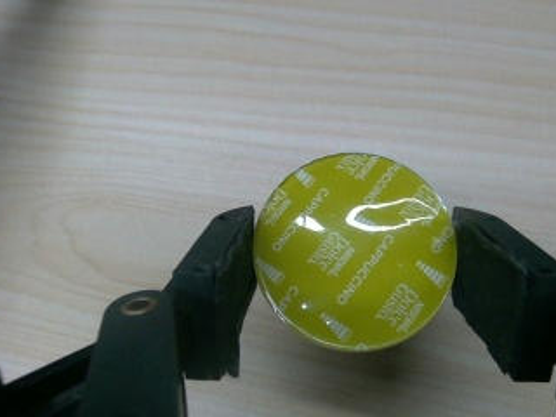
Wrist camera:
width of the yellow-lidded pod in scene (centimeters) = 4.6
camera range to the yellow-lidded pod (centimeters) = 8.2
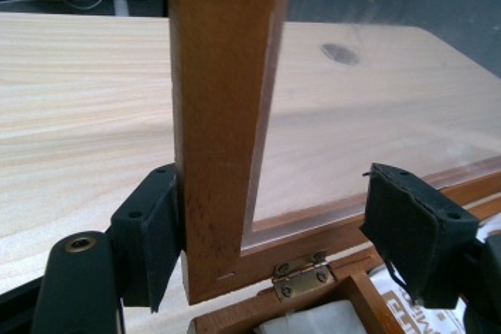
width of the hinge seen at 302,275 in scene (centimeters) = 1.2
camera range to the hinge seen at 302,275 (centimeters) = 11.8
